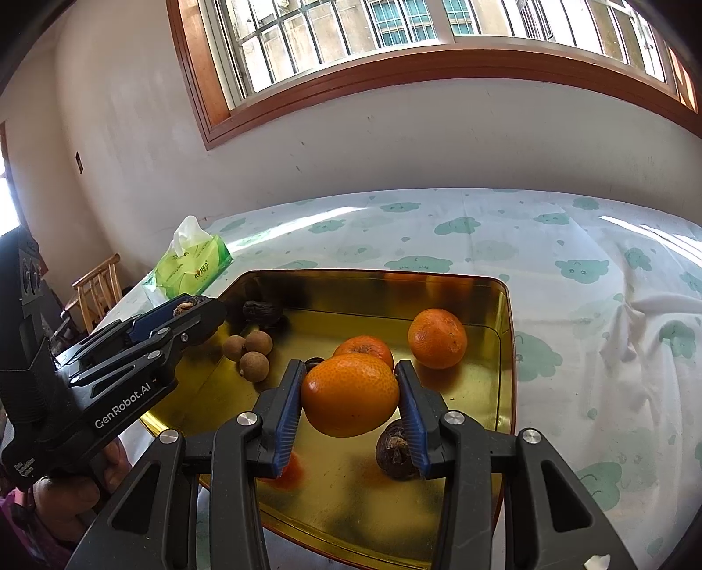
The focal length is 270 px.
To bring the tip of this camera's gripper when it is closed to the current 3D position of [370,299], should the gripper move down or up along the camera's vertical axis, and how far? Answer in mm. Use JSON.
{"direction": "up", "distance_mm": 36}

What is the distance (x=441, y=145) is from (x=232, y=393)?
579 millimetres

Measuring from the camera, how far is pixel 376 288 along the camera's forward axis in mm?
211

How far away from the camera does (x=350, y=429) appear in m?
0.096

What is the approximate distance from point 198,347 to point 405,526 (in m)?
0.211

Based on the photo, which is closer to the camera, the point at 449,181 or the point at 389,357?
the point at 389,357

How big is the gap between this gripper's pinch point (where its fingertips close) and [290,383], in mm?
41

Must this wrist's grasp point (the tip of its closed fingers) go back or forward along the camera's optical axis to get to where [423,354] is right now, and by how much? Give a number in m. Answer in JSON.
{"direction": "forward", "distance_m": 0.039}

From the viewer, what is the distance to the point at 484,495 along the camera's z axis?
4.3cm

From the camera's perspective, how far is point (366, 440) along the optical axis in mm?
152

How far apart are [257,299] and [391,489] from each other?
214 mm

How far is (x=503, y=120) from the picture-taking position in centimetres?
39.3

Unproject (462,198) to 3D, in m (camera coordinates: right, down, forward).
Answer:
(0.187, -0.167, 0.401)

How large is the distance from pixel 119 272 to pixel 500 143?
306.4 cm

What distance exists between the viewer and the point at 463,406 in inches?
5.98

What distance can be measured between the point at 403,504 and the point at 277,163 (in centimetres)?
78.2

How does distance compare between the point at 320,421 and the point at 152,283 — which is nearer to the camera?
the point at 320,421

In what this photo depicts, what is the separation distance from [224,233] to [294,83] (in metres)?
0.447

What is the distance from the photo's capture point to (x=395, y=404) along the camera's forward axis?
10.0 cm

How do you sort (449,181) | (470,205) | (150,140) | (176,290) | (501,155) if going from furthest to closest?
(150,140) → (449,181) → (501,155) → (470,205) → (176,290)

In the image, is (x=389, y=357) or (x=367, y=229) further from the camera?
(x=367, y=229)

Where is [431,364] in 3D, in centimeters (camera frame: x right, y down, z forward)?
(5.3, 4.3, 16.8)

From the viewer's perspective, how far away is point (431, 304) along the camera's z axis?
198 millimetres

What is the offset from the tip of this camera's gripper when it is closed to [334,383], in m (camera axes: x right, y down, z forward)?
(-0.007, -0.005, -0.033)

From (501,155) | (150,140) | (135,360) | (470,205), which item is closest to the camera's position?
(135,360)

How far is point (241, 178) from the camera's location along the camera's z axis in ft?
2.468

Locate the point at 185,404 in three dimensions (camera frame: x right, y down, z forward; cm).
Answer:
(-14.7, 9.5, 19.5)
